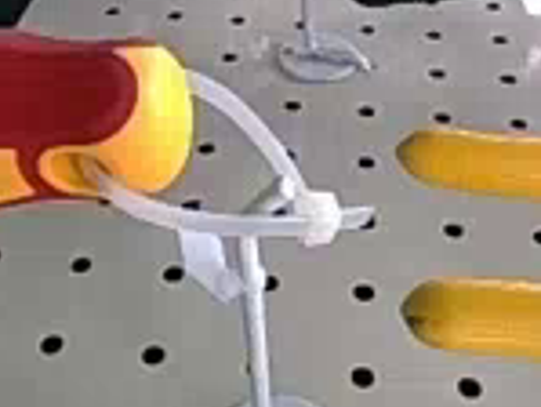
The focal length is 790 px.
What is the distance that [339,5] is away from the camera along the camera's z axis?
359 mm

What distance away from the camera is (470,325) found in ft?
0.410

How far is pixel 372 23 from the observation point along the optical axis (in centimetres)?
34.8

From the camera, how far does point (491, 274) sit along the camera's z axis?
0.250 metres

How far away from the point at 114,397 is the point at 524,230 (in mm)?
140

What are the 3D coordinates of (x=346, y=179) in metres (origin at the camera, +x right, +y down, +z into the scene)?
(0.027, -0.009, 0.278)

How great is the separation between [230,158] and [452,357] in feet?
0.341

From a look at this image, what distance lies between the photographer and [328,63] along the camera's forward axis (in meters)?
0.322

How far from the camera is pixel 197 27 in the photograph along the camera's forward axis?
0.344 meters

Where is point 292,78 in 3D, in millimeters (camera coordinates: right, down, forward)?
(9, -51, 318)

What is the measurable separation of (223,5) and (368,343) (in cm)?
18.9

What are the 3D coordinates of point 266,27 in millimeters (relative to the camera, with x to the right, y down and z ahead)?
(-2, -79, 345)

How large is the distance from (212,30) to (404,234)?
138mm

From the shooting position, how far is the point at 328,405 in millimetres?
217

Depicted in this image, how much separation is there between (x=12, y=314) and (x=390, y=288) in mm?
112

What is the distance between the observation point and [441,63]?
328 millimetres

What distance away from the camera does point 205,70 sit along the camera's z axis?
0.321 meters
